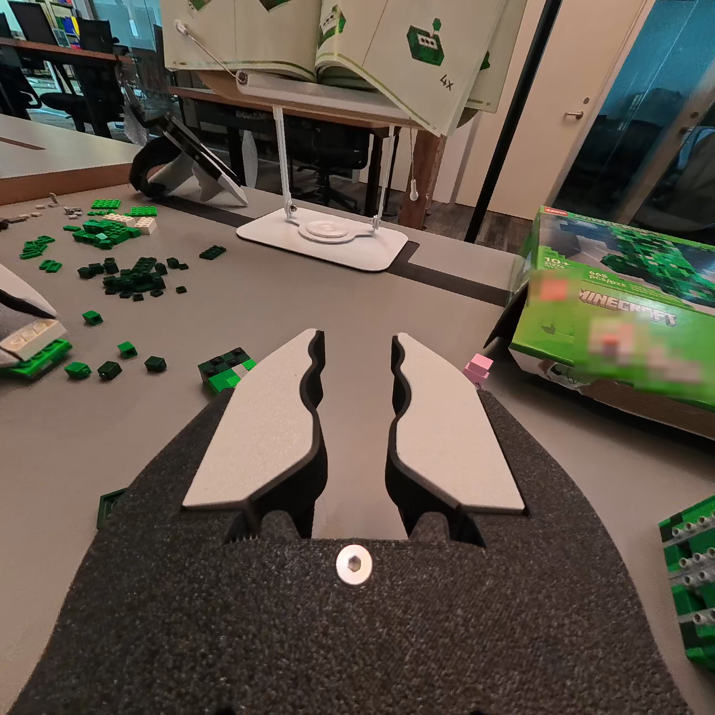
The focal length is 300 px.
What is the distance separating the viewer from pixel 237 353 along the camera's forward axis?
0.723 ft

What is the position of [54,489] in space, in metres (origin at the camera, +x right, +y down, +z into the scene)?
(-0.156, 0.068, 0.154)

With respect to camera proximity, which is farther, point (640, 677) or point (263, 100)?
point (263, 100)

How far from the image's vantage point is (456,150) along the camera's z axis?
3.069 m

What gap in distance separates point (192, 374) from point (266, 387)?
16.0cm

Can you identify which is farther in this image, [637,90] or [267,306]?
[637,90]

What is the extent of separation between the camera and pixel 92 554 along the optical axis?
0.054 metres

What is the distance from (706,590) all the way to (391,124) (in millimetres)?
448

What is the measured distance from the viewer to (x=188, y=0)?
12.45 inches

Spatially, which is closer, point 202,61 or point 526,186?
point 202,61

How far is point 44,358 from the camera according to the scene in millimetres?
203

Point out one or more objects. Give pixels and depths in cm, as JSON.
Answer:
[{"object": "instruction booklet", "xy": [348, 38], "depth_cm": 26.6}]

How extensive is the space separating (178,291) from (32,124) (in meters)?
0.826

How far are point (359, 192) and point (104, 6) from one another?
13.316 ft

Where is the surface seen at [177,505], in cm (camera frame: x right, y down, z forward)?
(-3.7, 3.0, 6.2)

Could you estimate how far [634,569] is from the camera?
0.156m

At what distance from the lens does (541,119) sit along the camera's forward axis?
272.3 cm

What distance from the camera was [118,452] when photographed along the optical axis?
17.3 cm
